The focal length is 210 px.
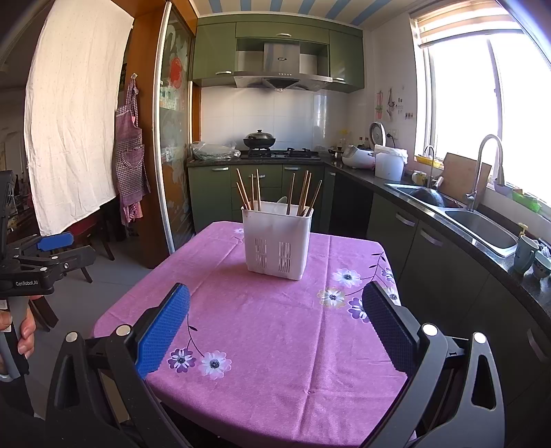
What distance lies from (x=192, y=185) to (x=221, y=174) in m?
0.300

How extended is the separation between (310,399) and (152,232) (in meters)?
1.568

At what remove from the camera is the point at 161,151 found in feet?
4.239

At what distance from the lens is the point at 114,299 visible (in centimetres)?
120.8

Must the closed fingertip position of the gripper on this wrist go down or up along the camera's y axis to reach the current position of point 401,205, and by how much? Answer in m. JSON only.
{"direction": "up", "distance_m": 0.137}

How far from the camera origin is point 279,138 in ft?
7.410

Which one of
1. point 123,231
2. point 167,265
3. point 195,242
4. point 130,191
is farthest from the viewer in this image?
point 123,231

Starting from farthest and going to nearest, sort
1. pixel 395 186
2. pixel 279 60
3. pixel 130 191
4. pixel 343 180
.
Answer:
1. pixel 279 60
2. pixel 343 180
3. pixel 130 191
4. pixel 395 186

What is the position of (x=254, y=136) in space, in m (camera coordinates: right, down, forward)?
(-0.183, -0.854, 1.879)

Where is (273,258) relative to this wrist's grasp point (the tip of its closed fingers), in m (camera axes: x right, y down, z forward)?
(-0.001, 0.032, 0.332)

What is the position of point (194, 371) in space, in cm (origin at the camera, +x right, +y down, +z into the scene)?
(-12.0, 22.0, 25.3)

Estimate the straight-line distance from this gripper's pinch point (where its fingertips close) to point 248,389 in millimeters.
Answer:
223

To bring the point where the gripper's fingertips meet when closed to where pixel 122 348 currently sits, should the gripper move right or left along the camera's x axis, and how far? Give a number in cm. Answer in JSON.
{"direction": "left", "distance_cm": 5.7}

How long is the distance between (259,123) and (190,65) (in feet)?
3.325

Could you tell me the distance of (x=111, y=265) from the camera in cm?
157.1

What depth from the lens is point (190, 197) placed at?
2.005m

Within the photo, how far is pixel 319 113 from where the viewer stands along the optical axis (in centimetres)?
218.0

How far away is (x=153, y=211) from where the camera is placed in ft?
4.442

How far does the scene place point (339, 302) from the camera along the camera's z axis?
15.86 inches

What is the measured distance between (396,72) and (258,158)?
1550 millimetres

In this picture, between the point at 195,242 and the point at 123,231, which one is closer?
the point at 195,242

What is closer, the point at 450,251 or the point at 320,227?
the point at 450,251

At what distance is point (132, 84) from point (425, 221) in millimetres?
1864

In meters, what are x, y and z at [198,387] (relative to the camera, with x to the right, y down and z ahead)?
(-0.109, 0.231, 0.229)

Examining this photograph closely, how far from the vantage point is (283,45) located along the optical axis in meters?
1.550

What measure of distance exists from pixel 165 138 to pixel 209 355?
1524 millimetres

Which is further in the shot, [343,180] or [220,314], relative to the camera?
[343,180]
